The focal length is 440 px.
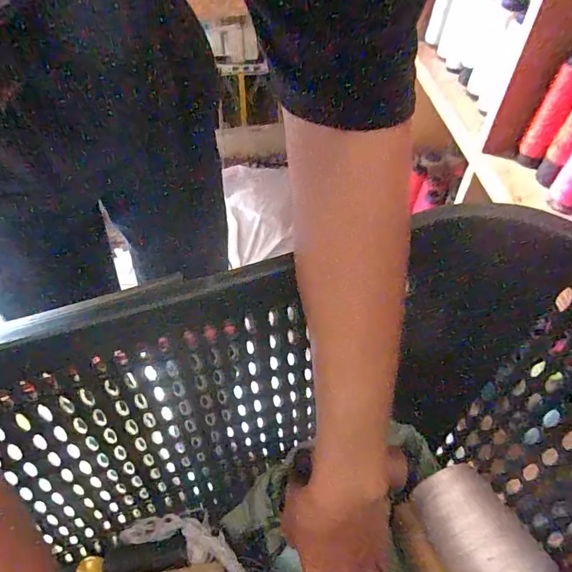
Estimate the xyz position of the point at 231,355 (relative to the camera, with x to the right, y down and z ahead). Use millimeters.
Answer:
(-48, 60, 351)

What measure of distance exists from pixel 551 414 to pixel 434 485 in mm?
120

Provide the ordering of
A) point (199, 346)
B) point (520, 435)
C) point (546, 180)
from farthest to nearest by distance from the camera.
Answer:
point (546, 180) → point (520, 435) → point (199, 346)

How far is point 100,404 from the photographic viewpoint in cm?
32.7

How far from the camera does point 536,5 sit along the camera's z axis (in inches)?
18.88

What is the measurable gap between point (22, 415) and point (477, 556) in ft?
1.219

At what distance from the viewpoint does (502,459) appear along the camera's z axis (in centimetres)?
38.2

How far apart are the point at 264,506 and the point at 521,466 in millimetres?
253

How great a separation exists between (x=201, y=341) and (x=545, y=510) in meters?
0.310

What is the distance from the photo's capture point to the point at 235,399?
0.390 metres

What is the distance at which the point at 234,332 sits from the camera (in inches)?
13.17

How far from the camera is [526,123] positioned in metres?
0.536

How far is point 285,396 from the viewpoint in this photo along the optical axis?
16.06 inches

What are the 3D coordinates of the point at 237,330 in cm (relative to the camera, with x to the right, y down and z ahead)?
(-4.0, 3.8, 33.5)

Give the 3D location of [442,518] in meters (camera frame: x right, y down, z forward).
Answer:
(0.138, 0.212, 0.377)

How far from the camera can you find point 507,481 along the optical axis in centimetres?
37.6

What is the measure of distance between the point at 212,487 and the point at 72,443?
0.569 feet

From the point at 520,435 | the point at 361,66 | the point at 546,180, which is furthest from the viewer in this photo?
the point at 546,180

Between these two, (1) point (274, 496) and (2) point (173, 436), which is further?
(1) point (274, 496)

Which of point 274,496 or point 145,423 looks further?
point 274,496

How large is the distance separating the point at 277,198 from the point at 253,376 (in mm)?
780

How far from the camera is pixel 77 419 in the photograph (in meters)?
0.325

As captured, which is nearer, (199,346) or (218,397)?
(199,346)
